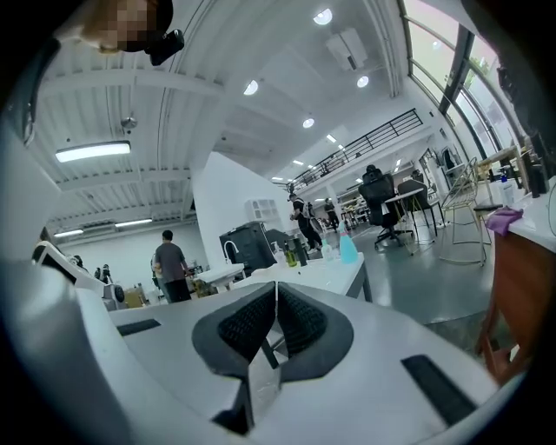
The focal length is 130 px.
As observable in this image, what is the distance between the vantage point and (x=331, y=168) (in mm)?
5835

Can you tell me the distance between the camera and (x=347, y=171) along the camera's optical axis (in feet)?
16.928

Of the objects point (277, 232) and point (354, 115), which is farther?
point (354, 115)

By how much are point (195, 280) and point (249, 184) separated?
114.93 inches

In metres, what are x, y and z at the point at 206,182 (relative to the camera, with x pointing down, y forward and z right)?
(-0.702, 2.250, -1.366)

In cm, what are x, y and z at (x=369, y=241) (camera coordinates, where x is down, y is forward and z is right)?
(41.0, 223.6, 176.7)

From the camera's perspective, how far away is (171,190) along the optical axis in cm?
276.5

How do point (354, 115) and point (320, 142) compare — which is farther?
point (320, 142)

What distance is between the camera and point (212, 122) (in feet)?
4.416

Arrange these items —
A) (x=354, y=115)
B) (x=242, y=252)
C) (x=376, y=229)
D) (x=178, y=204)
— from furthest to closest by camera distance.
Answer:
1. (x=354, y=115)
2. (x=178, y=204)
3. (x=376, y=229)
4. (x=242, y=252)

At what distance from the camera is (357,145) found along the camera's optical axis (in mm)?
4791

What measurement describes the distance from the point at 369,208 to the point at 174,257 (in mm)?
3263

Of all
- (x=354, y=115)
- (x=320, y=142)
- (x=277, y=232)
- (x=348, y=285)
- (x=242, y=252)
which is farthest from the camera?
(x=320, y=142)

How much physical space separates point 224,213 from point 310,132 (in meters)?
5.782

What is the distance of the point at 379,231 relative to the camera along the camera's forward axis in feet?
8.403

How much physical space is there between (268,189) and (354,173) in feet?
12.729

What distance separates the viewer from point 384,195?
57.80 inches

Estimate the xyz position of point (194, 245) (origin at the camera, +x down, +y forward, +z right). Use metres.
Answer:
(0.901, 4.134, -2.985)

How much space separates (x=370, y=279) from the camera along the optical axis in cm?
106.7

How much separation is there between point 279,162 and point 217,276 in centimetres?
744.1

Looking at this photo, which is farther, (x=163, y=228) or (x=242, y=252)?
(x=163, y=228)

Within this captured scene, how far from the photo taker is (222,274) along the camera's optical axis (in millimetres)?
1380

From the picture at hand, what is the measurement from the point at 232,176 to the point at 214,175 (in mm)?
568
